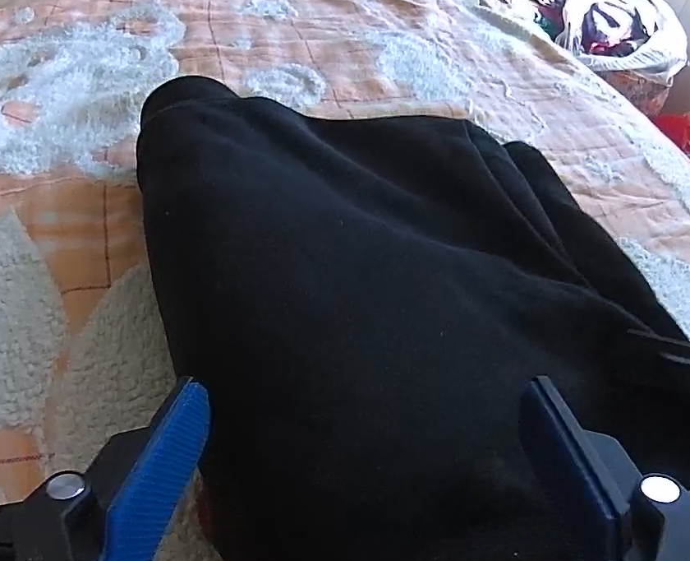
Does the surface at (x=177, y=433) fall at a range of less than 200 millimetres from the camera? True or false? true
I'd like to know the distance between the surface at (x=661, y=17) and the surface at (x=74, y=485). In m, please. About 1.664 metres, straight-line.
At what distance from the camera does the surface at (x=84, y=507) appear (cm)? 6.9 centimetres or so.
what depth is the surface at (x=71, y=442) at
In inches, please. Maybe 6.4 inches.
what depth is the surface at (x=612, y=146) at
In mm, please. 395 millimetres from the camera.
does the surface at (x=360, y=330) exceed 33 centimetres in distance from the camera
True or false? false
